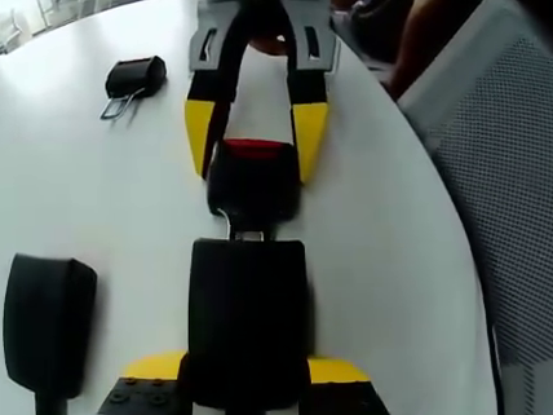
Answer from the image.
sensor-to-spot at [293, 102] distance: 6.0 inches
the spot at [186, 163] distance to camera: 6.9 inches
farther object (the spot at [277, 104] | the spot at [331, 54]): The spot at [277, 104]
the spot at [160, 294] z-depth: 5.0 inches
